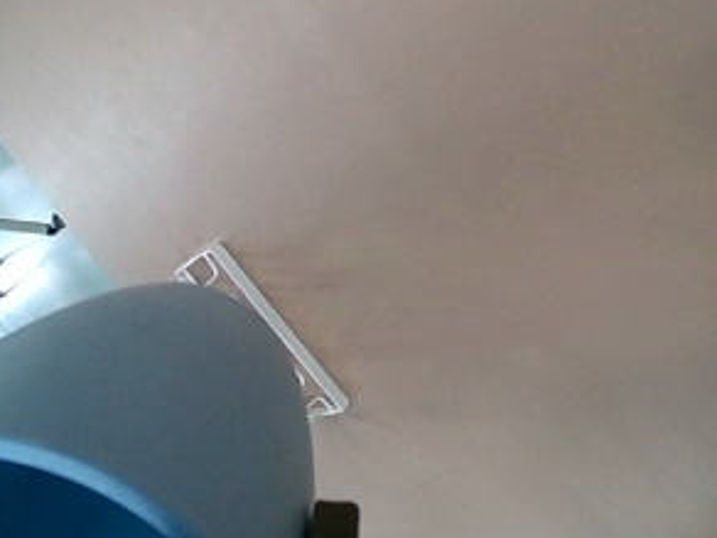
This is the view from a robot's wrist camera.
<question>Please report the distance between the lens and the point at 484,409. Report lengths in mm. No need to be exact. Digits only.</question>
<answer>861</answer>
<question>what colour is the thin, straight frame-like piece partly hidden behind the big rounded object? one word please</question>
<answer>white</answer>
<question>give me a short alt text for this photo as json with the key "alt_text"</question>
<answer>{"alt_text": "a large rounded object in the lower left partly covering a thin frame-like piece against a plain surface"}</answer>
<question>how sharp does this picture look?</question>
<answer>soft and a bit blurry</answer>
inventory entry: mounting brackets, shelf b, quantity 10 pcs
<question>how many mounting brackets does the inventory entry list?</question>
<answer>the entry lists 10 pcs of mounting brackets.</answer>
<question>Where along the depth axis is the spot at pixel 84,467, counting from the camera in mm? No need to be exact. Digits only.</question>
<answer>111</answer>
